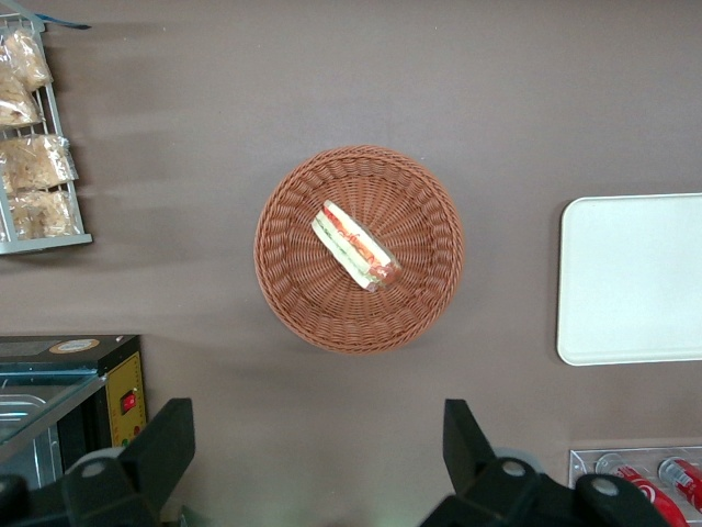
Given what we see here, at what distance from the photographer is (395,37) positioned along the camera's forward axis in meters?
0.578

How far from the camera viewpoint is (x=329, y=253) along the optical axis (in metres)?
0.607

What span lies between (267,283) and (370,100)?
290 millimetres

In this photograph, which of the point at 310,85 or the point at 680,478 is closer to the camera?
the point at 310,85

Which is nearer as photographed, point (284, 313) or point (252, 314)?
point (284, 313)

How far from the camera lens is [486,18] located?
1.891 ft

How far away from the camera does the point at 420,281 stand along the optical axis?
60.6 centimetres

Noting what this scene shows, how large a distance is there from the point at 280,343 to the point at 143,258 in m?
0.235

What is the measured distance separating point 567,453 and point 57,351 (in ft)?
2.527

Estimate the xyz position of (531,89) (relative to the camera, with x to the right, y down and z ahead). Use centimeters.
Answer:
(24.8, -25.1, 59.1)

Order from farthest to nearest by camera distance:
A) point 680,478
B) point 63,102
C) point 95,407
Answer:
point 680,478 → point 63,102 → point 95,407

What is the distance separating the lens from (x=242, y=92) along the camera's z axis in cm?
58.3

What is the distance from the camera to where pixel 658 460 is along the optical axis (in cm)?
67.8

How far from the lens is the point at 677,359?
0.657 metres

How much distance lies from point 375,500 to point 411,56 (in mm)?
672

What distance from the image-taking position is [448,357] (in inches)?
25.65

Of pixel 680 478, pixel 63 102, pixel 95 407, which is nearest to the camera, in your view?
pixel 95 407

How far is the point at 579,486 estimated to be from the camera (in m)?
0.095

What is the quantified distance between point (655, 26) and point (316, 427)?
75.2 centimetres

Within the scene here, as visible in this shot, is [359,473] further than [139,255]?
Yes

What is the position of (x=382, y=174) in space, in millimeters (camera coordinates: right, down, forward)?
(39, -130, 582)

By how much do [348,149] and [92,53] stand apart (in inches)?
14.55

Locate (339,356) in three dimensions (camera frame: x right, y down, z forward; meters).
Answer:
(-0.022, 0.132, 0.645)
